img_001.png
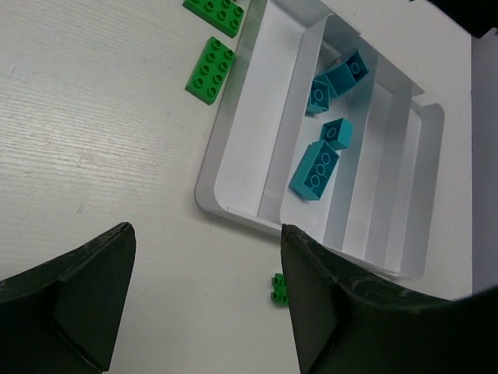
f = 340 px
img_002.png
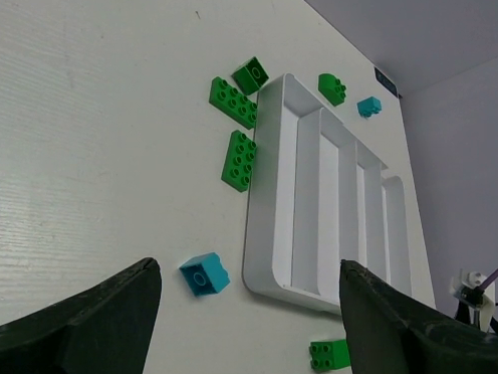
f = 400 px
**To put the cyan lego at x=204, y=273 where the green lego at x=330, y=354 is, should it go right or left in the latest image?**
right

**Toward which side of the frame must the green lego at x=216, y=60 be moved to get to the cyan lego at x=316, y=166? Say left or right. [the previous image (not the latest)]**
right

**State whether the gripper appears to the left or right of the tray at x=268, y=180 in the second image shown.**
left

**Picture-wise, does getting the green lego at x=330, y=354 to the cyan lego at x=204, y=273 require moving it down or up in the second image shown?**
up

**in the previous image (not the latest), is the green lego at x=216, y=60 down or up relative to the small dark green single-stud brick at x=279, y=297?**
up

